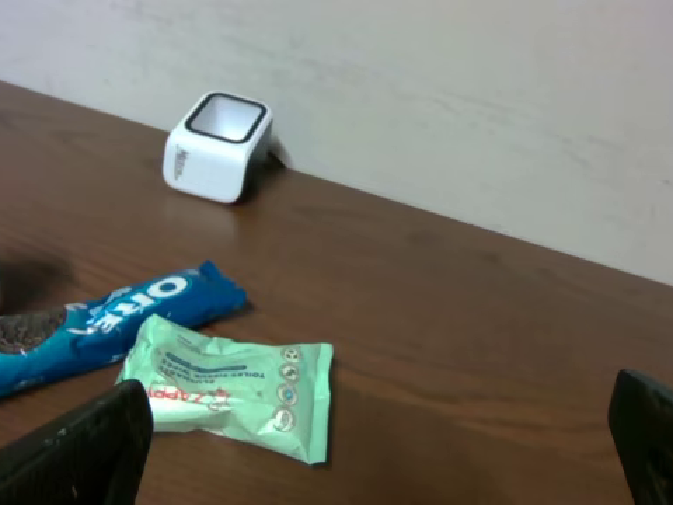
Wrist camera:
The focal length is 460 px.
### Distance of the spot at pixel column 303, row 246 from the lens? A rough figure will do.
About 47 cm

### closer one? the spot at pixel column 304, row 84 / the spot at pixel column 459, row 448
The spot at pixel column 459, row 448

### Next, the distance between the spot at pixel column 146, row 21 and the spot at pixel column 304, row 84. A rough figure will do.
About 22 cm

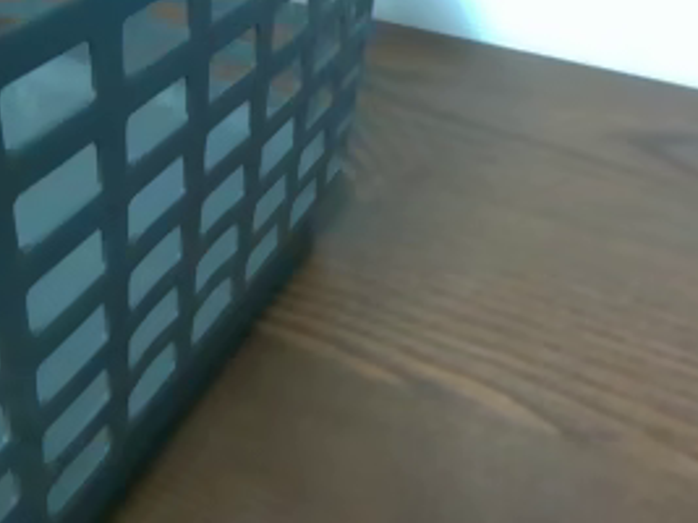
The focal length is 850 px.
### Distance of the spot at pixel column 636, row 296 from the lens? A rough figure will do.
About 39 cm

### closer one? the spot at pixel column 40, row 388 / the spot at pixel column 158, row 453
The spot at pixel column 40, row 388

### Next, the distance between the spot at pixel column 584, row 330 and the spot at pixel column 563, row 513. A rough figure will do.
About 10 cm

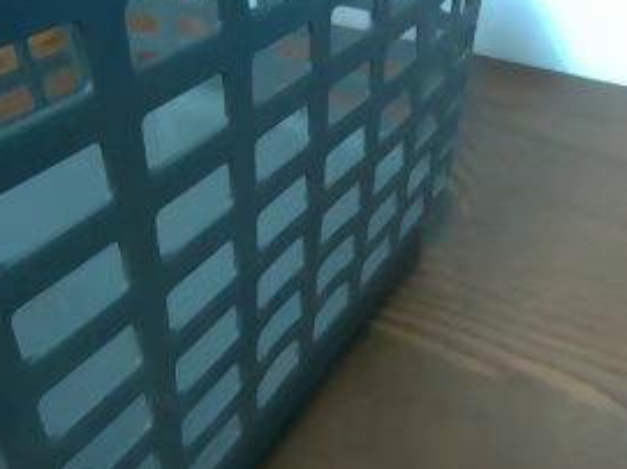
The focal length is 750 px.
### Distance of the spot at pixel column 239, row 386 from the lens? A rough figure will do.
About 24 cm

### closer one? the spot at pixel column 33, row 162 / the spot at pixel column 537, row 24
The spot at pixel column 33, row 162

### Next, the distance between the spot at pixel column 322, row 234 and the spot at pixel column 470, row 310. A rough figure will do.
About 13 cm

